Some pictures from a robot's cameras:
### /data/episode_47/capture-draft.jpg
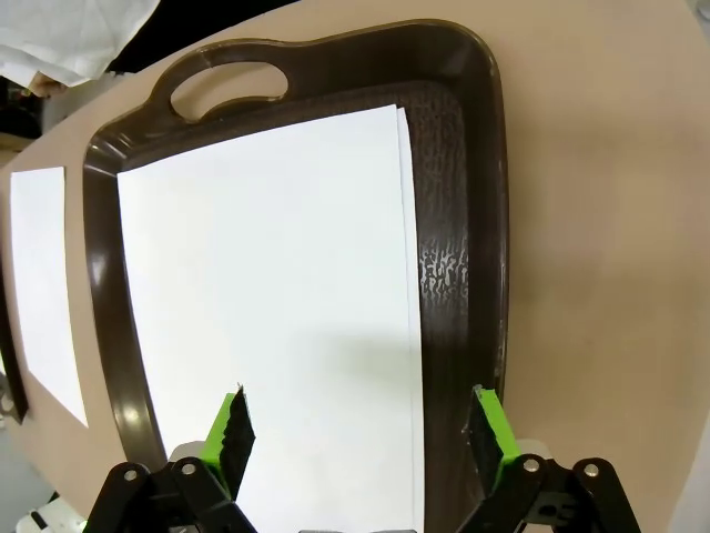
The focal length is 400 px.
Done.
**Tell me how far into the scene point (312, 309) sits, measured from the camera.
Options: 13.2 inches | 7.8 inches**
7.8 inches

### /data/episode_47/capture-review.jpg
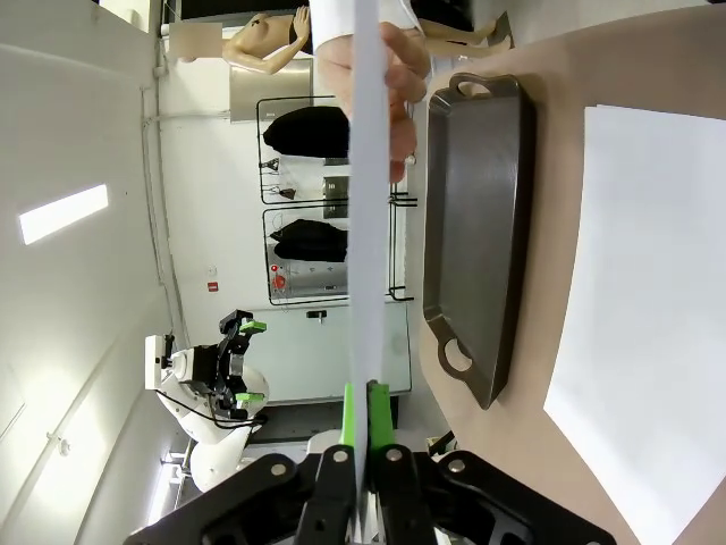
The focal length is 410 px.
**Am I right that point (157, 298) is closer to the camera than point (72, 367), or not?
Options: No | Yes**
No

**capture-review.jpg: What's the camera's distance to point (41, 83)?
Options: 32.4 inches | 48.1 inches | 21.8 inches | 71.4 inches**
71.4 inches

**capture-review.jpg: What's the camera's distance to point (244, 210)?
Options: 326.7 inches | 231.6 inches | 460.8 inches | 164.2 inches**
164.2 inches

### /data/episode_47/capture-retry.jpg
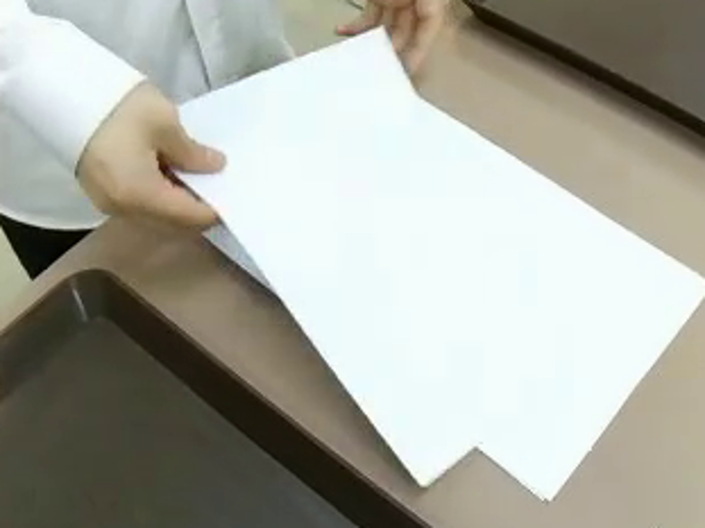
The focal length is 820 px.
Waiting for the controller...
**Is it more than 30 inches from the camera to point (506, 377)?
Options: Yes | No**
No

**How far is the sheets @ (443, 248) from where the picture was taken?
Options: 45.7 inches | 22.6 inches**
22.6 inches

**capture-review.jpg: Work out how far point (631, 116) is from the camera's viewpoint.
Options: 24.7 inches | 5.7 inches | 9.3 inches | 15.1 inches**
9.3 inches

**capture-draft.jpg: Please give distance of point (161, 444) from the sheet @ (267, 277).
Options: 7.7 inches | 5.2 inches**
7.7 inches

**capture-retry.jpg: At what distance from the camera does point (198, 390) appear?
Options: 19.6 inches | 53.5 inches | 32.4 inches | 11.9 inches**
19.6 inches

